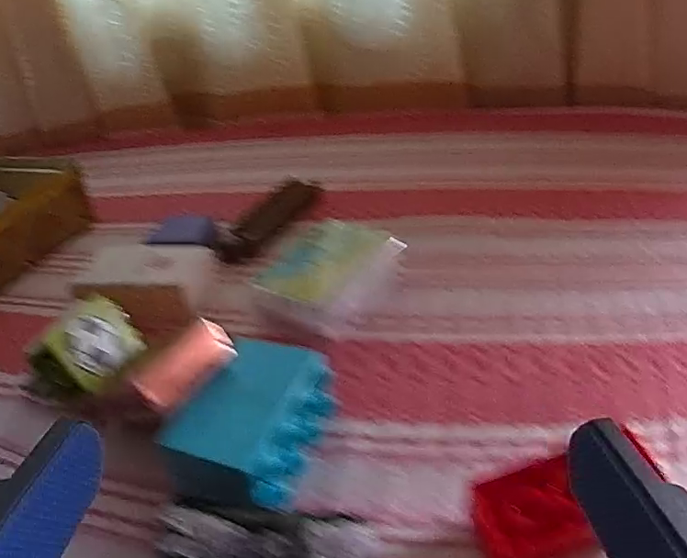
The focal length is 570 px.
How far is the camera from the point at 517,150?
455mm

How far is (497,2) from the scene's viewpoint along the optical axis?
486 mm

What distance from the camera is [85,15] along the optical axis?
1.688 feet

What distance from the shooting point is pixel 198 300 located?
0.309 metres

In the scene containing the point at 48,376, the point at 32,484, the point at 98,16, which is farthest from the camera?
the point at 98,16

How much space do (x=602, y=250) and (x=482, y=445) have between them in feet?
0.551

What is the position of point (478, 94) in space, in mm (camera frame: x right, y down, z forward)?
(139, -190, 549)

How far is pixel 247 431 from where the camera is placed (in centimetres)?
19.2

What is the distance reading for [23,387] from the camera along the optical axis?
26.5cm

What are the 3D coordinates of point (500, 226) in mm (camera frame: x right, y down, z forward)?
(101, -34, 354)

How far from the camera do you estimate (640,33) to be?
0.467m

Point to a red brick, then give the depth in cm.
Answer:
(528,513), 16.3 cm

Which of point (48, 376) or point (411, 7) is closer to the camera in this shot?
point (48, 376)

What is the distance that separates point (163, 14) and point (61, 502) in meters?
0.595

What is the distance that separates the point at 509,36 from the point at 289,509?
1.577ft

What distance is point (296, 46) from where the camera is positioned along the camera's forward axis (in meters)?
0.534

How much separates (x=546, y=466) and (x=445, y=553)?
4.5 cm

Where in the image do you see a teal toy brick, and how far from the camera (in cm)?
[249,418], 19.7 cm

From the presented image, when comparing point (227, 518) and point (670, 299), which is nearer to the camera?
point (227, 518)
